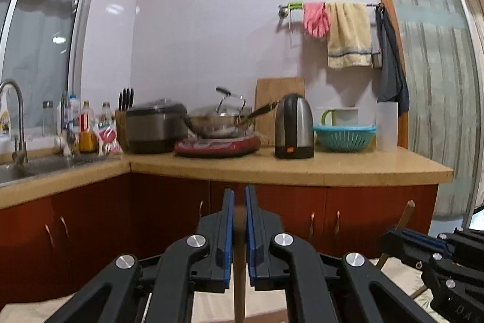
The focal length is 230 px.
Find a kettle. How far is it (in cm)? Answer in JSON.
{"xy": [294, 127], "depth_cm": 76.5}
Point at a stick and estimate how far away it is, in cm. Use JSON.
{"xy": [406, 214], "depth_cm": 12.3}
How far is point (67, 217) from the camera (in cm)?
53.8
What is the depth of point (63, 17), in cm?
106.9
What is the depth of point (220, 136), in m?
0.926
